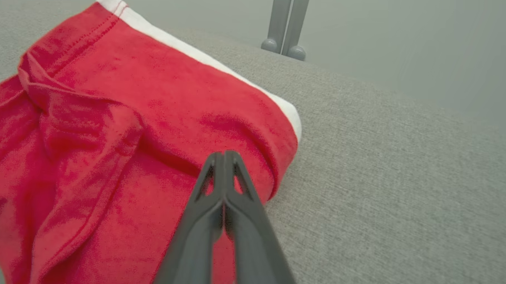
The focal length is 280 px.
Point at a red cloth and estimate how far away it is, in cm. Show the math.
Pixel: (61, 167)
Edge pixels: (0, 265), (215, 61)
Size in the image = sqrt((215 - 0)^2 + (265 - 61)^2) = 296 px
True size: about 14.3 cm
Depth = focal length * true size / size in the image = 280 * 14.3 / 296 = 13.5 cm
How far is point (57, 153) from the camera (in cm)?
12.6
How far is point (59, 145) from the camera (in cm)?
12.5
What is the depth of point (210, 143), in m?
0.13
